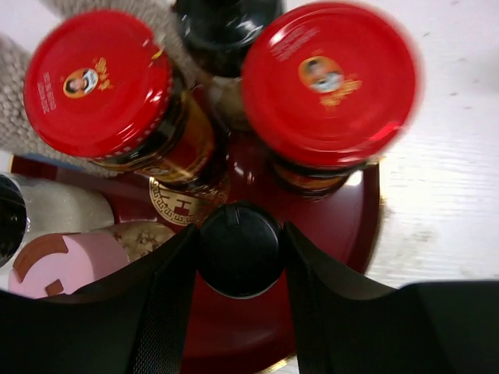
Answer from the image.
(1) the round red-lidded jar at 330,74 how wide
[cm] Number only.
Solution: 6.5
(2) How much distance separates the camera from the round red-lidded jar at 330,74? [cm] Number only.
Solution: 11.4
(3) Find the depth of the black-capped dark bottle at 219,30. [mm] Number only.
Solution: 147
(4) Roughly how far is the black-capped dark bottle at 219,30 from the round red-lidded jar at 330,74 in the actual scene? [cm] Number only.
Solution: 6.5
